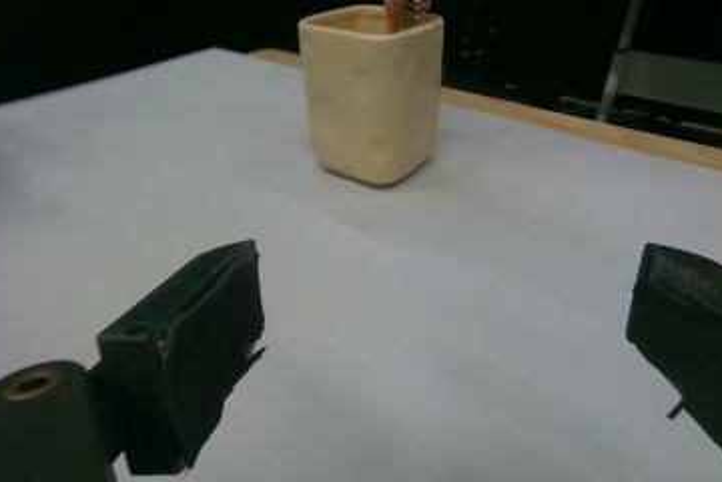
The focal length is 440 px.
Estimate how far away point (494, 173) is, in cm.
35.4
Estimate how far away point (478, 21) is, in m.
1.864
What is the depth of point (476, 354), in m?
0.215
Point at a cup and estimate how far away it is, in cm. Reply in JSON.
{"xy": [374, 91], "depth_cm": 28.2}
